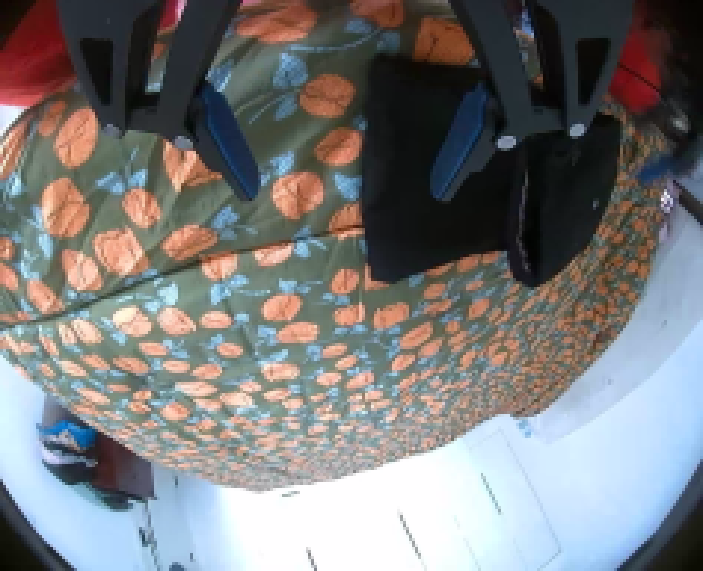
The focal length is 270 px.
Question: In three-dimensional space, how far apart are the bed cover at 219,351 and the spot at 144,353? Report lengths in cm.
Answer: 9.5cm

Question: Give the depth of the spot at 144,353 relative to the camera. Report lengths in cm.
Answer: 23.5cm

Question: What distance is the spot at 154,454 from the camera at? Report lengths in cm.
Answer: 49.3cm

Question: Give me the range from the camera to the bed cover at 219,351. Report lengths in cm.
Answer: 27.2cm

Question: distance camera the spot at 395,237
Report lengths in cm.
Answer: 23.8cm

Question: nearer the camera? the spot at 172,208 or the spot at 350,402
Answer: the spot at 172,208

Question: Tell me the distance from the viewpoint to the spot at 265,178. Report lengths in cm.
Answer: 16.4cm

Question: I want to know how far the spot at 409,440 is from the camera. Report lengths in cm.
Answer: 106.8cm

